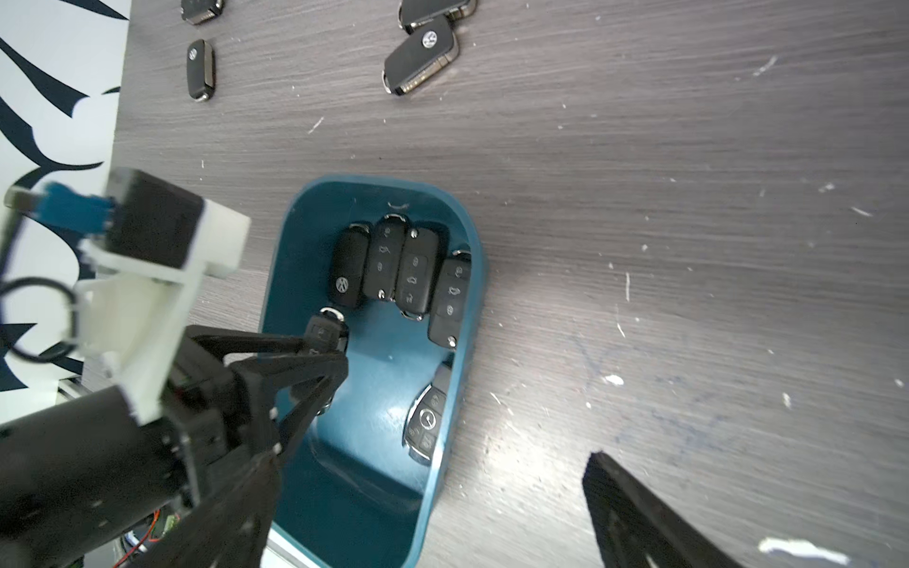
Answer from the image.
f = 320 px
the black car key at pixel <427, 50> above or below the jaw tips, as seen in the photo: above
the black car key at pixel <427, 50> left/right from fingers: 1.4 cm to the left
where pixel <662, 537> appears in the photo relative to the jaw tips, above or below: below
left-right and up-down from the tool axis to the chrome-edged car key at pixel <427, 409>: 1.2 cm to the left, then 9.7 cm down
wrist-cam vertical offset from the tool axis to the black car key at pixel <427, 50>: 13.2 cm up
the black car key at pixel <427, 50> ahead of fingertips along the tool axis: 24.8 cm
